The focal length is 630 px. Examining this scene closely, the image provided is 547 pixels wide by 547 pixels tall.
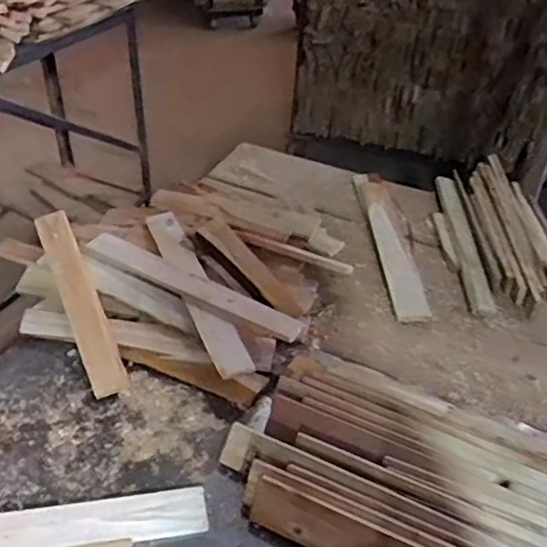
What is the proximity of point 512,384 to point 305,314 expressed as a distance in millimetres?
389

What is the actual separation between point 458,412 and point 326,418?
0.225 m

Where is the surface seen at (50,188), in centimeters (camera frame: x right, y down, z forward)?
(-83.5, -31.8, 233.1)

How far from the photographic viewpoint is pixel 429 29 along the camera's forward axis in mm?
2553

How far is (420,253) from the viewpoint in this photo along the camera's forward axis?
1405mm

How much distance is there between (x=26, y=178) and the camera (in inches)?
94.40

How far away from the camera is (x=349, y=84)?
282.4cm

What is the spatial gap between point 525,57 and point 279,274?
1714 mm

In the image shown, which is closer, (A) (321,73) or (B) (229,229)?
(B) (229,229)

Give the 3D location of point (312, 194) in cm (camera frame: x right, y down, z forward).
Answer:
(9.5, -19.4, 156.6)

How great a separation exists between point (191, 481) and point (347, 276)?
1.794 ft

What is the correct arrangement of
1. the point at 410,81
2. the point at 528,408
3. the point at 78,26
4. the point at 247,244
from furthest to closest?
the point at 410,81 → the point at 78,26 → the point at 247,244 → the point at 528,408

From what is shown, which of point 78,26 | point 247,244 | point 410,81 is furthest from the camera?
point 410,81

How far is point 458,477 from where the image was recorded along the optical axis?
2.987ft

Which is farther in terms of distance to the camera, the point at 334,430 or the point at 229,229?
the point at 229,229

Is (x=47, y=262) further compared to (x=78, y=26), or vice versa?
(x=78, y=26)

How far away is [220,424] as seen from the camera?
1.040 m

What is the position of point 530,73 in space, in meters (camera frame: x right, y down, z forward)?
(0.988, -0.770, 2.483)

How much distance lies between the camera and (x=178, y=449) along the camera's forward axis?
1004mm

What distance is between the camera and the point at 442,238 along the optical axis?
4.703ft

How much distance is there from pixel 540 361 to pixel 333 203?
0.616 m

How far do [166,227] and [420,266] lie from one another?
22.05 inches

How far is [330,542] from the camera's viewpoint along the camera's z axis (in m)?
0.860
